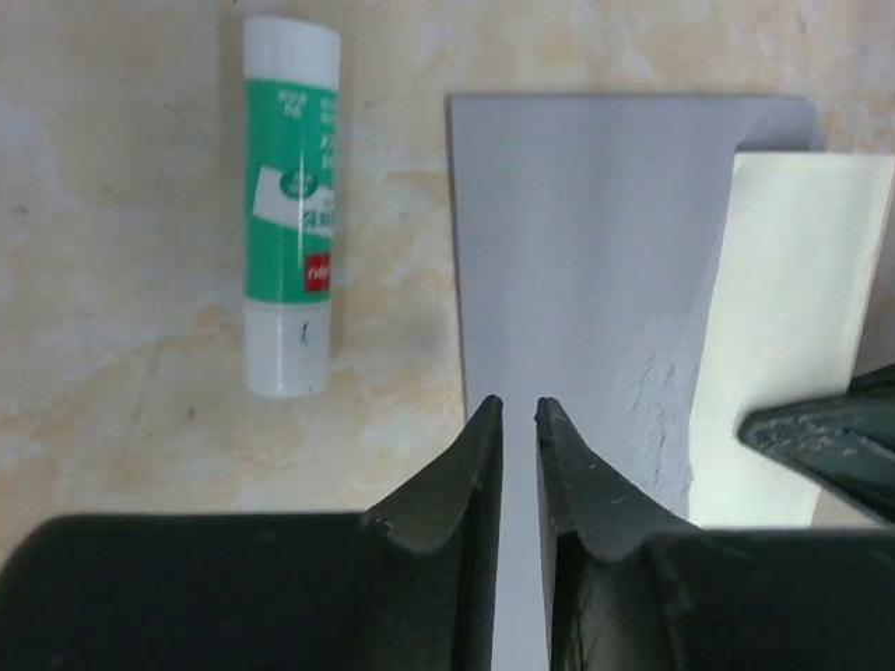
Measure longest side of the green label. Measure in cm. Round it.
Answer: approx. 5 cm
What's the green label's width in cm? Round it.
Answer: approx. 2 cm
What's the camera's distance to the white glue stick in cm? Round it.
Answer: approx. 12 cm
